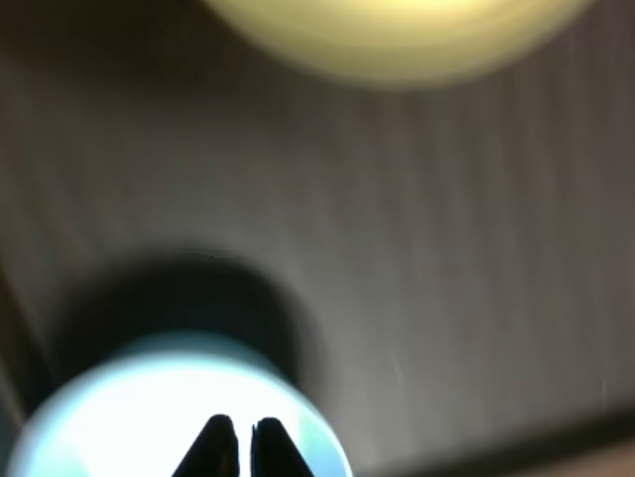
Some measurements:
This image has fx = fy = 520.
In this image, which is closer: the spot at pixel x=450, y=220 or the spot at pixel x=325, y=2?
The spot at pixel x=325, y=2
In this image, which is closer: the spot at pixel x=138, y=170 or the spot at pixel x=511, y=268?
The spot at pixel x=138, y=170
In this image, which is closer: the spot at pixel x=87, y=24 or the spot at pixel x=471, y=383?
The spot at pixel x=87, y=24
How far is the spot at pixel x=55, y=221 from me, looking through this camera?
~187 mm
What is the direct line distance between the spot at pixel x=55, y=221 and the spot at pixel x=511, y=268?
~184 mm
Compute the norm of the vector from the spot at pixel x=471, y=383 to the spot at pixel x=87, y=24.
~212 mm
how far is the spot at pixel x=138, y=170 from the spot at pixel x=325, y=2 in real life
~90 mm
